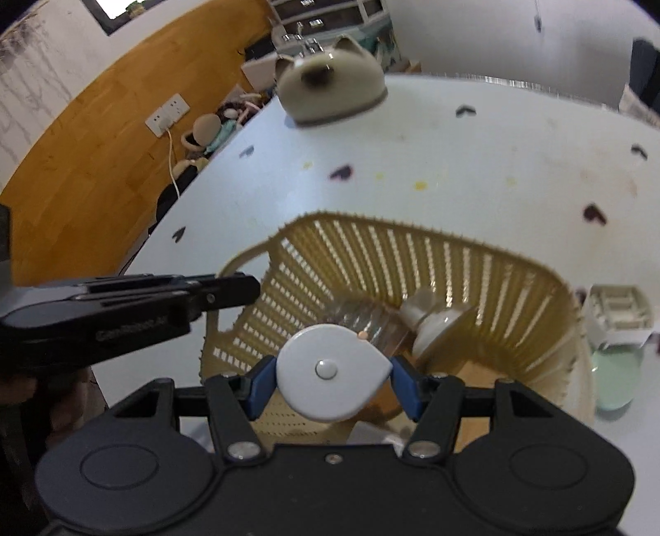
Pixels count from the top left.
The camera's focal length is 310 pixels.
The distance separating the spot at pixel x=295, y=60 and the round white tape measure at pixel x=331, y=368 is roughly 462 millimetres.
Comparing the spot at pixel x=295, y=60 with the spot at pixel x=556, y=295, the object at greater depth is the spot at pixel x=295, y=60.
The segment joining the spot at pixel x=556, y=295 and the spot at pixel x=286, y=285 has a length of 171 millimetres.
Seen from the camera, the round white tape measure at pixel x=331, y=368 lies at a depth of 122 millimetres.
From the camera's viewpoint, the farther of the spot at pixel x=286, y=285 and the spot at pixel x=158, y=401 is the spot at pixel x=286, y=285.
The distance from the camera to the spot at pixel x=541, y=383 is 138 millimetres.
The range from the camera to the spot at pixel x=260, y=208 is 378 millimetres.
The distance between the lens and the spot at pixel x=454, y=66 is 872 millimetres.
